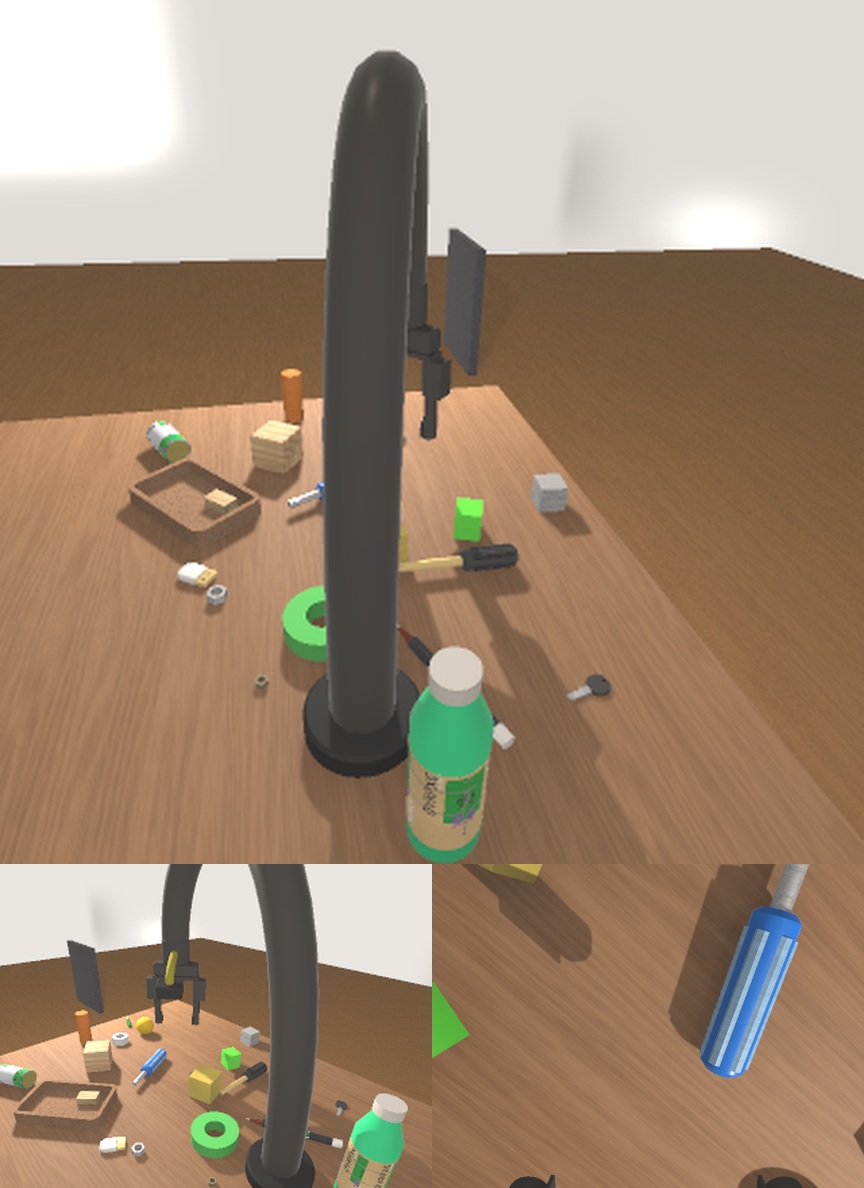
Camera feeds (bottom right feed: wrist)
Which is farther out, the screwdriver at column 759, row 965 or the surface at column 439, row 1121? surface at column 439, row 1121
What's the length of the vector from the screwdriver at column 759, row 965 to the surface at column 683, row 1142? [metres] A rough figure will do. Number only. 0.11
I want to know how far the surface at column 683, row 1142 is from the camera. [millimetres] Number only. 197
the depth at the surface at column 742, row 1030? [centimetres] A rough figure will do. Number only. 15
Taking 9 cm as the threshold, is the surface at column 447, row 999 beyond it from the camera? yep
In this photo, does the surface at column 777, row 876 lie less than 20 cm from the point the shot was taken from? yep
